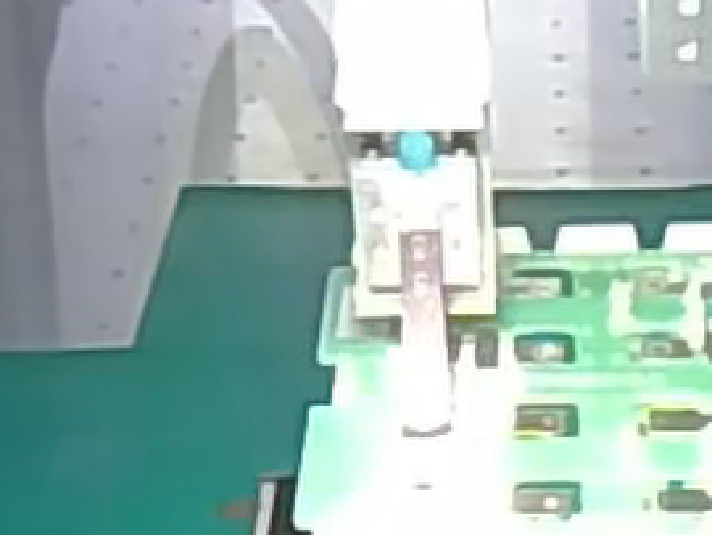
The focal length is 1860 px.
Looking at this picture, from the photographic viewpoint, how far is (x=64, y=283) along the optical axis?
190.1 centimetres

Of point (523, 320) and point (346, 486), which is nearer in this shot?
point (346, 486)

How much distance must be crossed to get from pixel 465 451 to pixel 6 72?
1239mm

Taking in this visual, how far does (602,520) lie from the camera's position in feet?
1.945

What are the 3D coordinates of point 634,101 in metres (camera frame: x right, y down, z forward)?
(0.173, -0.103, 1.146)

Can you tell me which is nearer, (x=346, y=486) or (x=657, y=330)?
(x=346, y=486)

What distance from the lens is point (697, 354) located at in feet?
2.218

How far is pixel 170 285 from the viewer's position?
3.356ft

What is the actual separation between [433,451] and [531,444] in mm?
34

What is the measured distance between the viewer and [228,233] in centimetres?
104.4

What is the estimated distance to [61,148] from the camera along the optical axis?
186.0cm

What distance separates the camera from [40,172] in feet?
6.044

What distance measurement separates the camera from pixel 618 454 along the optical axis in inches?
24.62

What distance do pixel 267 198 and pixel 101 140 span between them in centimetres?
82.9

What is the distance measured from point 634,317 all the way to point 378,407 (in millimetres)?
105

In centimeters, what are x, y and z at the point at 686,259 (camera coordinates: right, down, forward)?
(12.8, -0.3, 71.4)

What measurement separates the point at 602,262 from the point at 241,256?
0.354 meters

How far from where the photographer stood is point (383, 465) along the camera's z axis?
62.9cm

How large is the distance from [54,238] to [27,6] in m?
0.239

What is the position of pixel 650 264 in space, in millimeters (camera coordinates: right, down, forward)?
(114, -1, 712)
